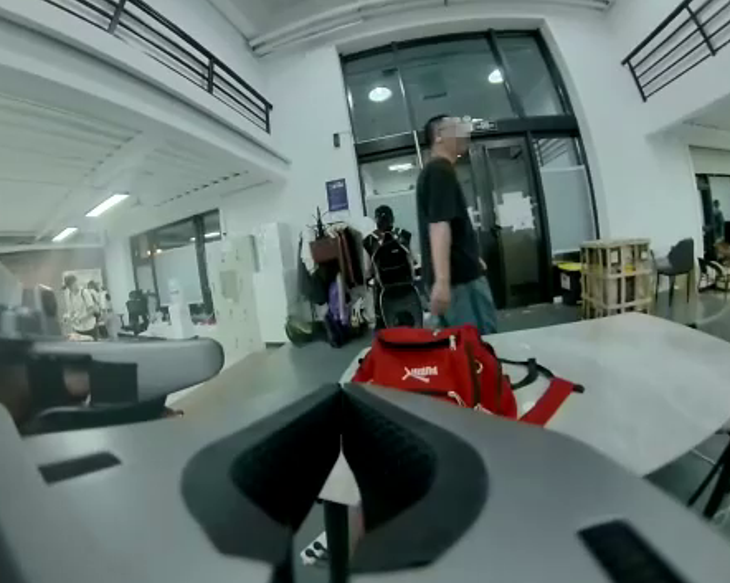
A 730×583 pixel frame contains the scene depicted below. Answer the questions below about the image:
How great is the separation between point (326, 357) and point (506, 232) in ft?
9.571

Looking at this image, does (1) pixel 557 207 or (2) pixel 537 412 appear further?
(1) pixel 557 207

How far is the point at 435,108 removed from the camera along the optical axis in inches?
122.56

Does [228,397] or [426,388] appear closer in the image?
[426,388]

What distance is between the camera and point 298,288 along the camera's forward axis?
10.525 ft

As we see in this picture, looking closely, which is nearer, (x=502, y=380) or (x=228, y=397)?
(x=502, y=380)

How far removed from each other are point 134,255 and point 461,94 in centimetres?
735.2

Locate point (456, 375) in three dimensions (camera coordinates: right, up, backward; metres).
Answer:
(0.199, -0.184, -0.525)

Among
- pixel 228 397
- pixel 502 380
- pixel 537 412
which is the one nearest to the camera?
pixel 537 412

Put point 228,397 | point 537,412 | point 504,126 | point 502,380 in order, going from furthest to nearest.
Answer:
1. point 504,126
2. point 228,397
3. point 502,380
4. point 537,412

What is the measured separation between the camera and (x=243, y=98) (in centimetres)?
254.3

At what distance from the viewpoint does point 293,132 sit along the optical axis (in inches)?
125.20

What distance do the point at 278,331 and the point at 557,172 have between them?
4606mm

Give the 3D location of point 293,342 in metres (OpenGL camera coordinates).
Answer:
(-0.933, -0.687, -3.182)

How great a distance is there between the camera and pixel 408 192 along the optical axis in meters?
3.420

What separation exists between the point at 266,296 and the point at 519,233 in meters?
3.615

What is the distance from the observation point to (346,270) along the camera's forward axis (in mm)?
3006

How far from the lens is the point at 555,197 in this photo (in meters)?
3.028

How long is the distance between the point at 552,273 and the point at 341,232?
304.7 cm

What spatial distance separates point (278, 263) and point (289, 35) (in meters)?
3.641

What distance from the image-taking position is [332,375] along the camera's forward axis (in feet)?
7.580

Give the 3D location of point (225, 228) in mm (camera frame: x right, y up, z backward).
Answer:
(-2322, 1014, -3665)

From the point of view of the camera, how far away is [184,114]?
1509 millimetres
